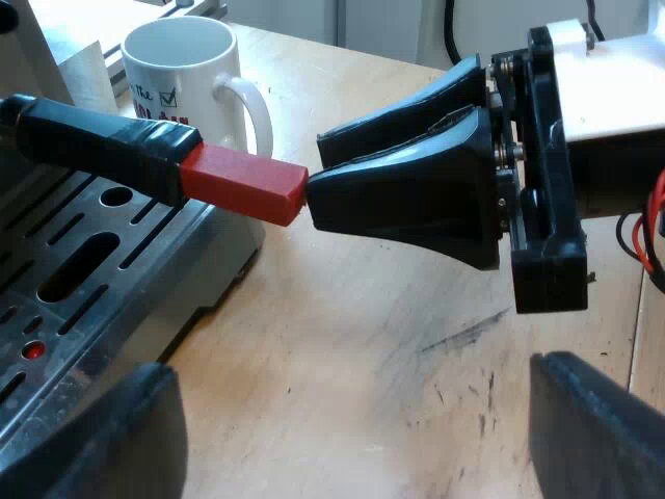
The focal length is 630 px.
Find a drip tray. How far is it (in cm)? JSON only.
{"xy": [94, 260], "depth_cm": 35.6}
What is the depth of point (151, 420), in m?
0.102
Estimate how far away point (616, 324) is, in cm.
39.7
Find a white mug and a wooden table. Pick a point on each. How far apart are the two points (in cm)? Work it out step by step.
White mug: pixel (187, 73), depth: about 42.6 cm
Wooden table: pixel (395, 343), depth: about 38.2 cm
Gap in the image plane: about 22.3 cm
Depth gap = 42.6 - 38.2 = 4.4 cm
Total distance = sqrt(gap in the image plane^2 + depth gap^2) = sqrt(22.3^2 + 4.4^2) = 22.7 cm
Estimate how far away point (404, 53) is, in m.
1.346
